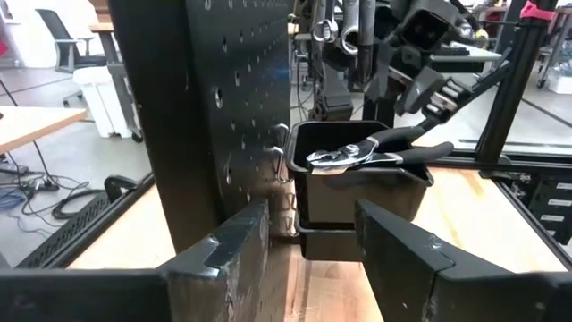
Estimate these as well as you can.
Query: Which is nearer in depth, point (406, 51) or point (334, 157)?
A. point (406, 51)
B. point (334, 157)
Result: B.
Query: What is the depth value of point (79, 249)?
A. 15.3cm
B. 45.0cm
C. 26.2cm
Result: B.
Query: What is the depth value of point (206, 46)?
A. 16.2cm
B. 7.7cm
Result: B.
Query: How much distance separates the camera from point (115, 259)?
A. 12.9cm
B. 80.9cm
C. 43.9cm
D. 23.8cm
Result: C.
Query: Point (77, 76) is how far from the camera?
A. 134.9cm
B. 246.8cm
C. 40.3cm
D. 73.8cm
Result: B.
Query: need distance point (79, 249) to point (334, 157)
A. 45.2cm
B. 27.9cm
C. 10.7cm
D. 17.3cm
Result: A.
Query: i need the depth for point (497, 150)
A. 31.1cm
B. 15.7cm
C. 61.7cm
Result: C.
